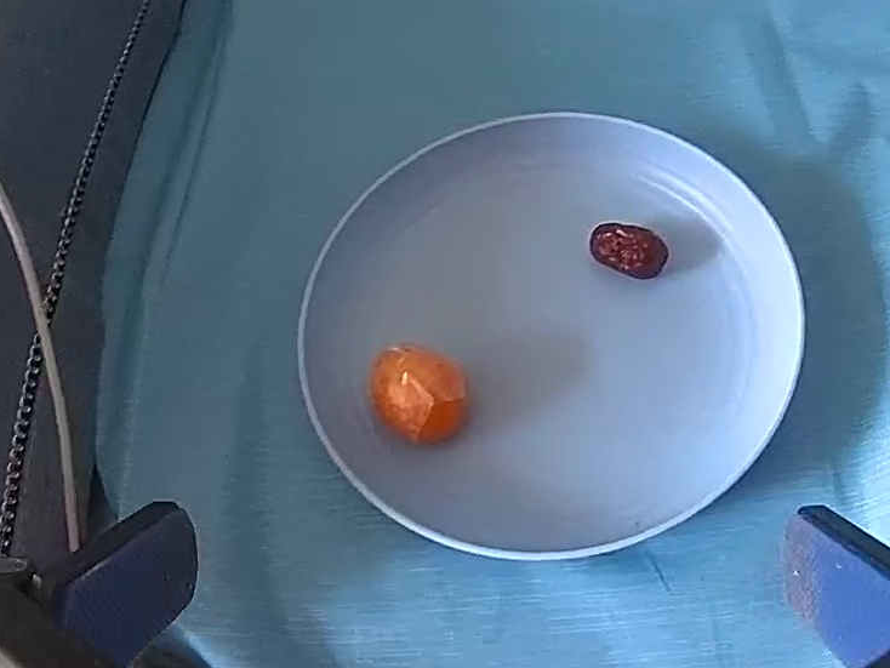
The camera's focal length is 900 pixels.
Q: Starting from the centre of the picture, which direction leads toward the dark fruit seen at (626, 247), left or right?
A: Right.
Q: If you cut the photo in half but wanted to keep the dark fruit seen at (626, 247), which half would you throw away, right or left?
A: Left.
